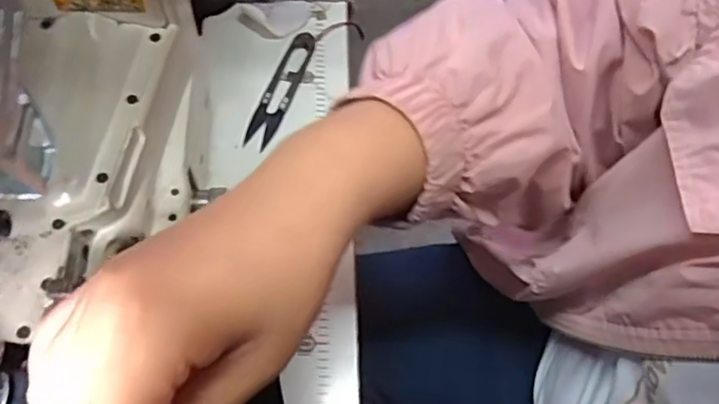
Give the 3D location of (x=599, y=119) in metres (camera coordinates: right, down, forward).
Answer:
(0.126, -0.043, 0.329)

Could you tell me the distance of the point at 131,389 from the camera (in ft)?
0.617

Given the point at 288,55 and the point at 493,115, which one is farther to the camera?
the point at 288,55

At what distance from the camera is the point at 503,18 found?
0.993 ft

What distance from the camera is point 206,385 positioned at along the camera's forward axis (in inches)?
8.55

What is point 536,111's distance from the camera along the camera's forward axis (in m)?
0.292

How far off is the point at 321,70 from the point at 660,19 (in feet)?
0.854

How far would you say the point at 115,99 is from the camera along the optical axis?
0.312 meters

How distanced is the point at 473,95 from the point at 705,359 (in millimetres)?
160

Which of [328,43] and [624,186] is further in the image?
[328,43]

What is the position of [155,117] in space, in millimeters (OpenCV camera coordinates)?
(-109, -46, 335)

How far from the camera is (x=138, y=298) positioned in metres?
0.193

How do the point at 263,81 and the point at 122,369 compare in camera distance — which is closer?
the point at 122,369

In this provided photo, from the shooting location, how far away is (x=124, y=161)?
0.990 feet

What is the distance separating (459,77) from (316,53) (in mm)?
224

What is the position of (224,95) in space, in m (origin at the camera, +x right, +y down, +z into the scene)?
(-0.101, -0.080, 0.469)

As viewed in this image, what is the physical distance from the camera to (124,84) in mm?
318

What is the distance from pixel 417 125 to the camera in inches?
10.58

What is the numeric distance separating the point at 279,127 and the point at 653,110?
25.4 centimetres

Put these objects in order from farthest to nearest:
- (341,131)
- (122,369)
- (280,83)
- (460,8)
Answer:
(280,83), (460,8), (341,131), (122,369)

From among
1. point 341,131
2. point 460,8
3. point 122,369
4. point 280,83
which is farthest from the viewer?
point 280,83

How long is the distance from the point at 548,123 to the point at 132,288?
196 mm

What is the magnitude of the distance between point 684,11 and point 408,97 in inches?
5.04
